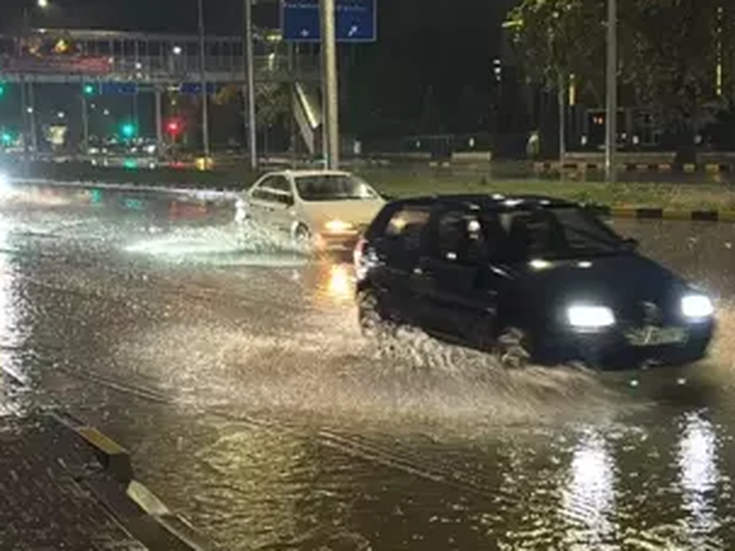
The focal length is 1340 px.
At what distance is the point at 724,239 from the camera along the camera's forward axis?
2384 cm

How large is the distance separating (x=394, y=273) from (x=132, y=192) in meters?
35.6

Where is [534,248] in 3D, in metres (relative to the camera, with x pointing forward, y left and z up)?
(11.18, -1.38, 0.22)

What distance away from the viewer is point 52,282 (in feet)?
60.3

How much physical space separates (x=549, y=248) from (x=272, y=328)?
3.51 m

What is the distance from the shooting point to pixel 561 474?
306 inches

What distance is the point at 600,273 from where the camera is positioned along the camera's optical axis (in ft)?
34.7

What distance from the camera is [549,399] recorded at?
32.0ft

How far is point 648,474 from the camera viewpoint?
774 cm

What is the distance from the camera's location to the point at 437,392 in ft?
33.4

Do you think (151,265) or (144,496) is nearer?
(144,496)

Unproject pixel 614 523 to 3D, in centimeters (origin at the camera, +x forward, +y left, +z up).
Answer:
(684, -125, -125)

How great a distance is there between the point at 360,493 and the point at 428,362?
409cm

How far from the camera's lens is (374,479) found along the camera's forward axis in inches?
304

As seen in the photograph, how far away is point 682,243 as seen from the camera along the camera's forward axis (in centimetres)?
2291

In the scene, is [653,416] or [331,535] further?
[653,416]

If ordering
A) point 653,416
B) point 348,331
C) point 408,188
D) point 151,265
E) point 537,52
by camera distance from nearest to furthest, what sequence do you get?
point 653,416, point 348,331, point 151,265, point 408,188, point 537,52

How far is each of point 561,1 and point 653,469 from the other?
3755cm

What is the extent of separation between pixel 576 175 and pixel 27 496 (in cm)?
4243

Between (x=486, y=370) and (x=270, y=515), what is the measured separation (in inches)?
161

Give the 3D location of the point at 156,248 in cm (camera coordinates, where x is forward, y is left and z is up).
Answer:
(2364, 375, 47)

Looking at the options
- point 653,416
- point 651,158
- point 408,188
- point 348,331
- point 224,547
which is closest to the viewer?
point 224,547
